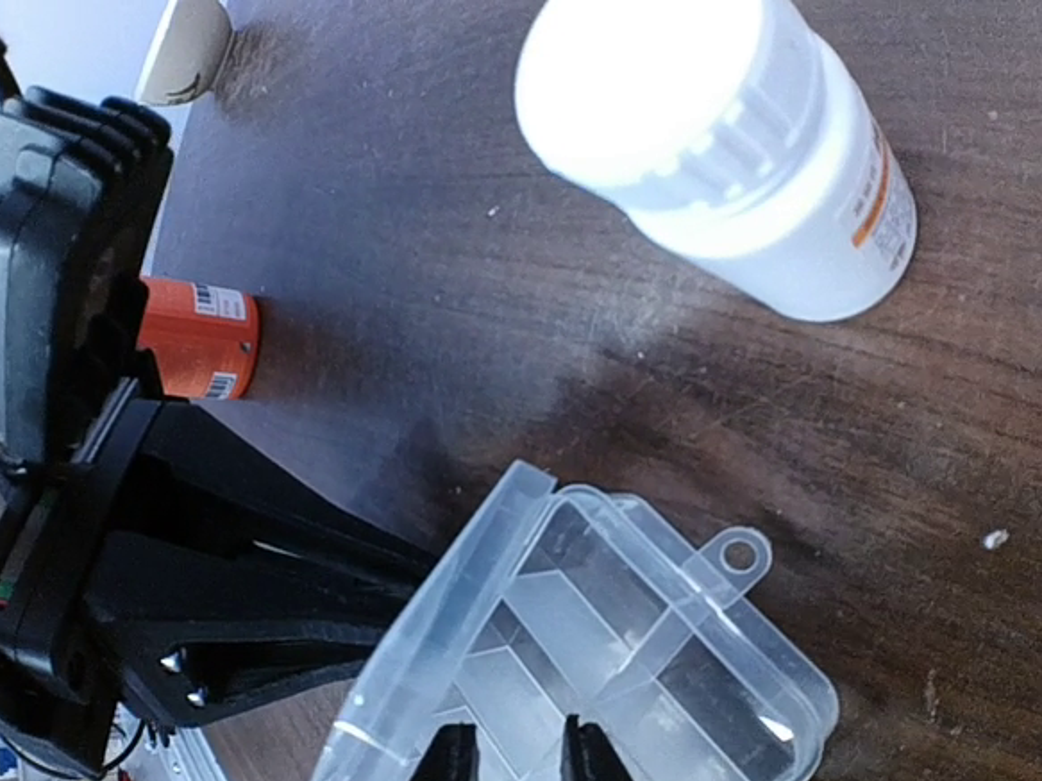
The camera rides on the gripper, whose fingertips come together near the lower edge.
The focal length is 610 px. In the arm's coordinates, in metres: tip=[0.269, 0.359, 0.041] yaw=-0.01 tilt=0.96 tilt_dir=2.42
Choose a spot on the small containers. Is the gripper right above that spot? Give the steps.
Small containers: pixel (644, 671)
Where the gripper would land: (606, 716)
Offset right in the picture: about 0.009 m
Offset up in the picture: about 0.010 m
Picture right, in the arm's axes = (cos(yaw), sin(yaw)) = (cos(-0.01), sin(-0.01)) = (1.000, -0.010)
Picture up, in the arm's axes = (-sin(yaw), cos(yaw)) = (0.010, 1.000)
Move = offset right * picture right + offset up * picture up = 0.009 * (1.000, -0.010) + 0.010 * (0.010, 1.000) = (0.009, 0.010) m
Target = tip + move = (0.269, 0.359) + (0.009, 0.010) = (0.278, 0.369) m
Length of the move = sqrt(0.009^2 + 0.010^2) = 0.013 m
Lined up (within 0.02 m)? 0.013 < 0.02, so yes
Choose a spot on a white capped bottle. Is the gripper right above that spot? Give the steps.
White capped bottle: pixel (715, 134)
Where the gripper would land: (606, 716)
Offset right in the picture: about 0.055 m
Offset up in the picture: about 0.070 m
Picture right, in the arm's axes = (cos(yaw), sin(yaw)) = (cos(-0.01), sin(-0.01)) = (1.000, -0.010)
Picture up, in the arm's axes = (-sin(yaw), cos(yaw)) = (0.010, 1.000)
Move = offset right * picture right + offset up * picture up = 0.055 * (1.000, -0.010) + 0.070 * (0.010, 1.000) = (0.056, 0.069) m
Target = tip + move = (0.269, 0.359) + (0.056, 0.069) = (0.325, 0.428) m
Length of the move = sqrt(0.056^2 + 0.069^2) = 0.089 m
Lined up (within 0.02 m)? 0.089 >= 0.02, so no
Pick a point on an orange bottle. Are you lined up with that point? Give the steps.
Orange bottle: pixel (197, 340)
Where the gripper would land: (606, 716)
Offset right in the picture: about -0.187 m
Offset up in the picture: about 0.114 m
Picture right, in the arm's axes = (cos(yaw), sin(yaw)) = (cos(-0.01), sin(-0.01)) = (1.000, -0.010)
Picture up, in the arm's axes = (-sin(yaw), cos(yaw)) = (0.010, 1.000)
Move = offset right * picture right + offset up * picture up = -0.187 * (1.000, -0.010) + 0.114 * (0.010, 1.000) = (-0.186, 0.116) m
Target = tip + move = (0.269, 0.359) + (-0.186, 0.116) = (0.083, 0.475) m
Length of the move = sqrt((-0.186)^2 + 0.116^2) = 0.219 m
Lined up (within 0.02 m)? 0.219 >= 0.02, so no
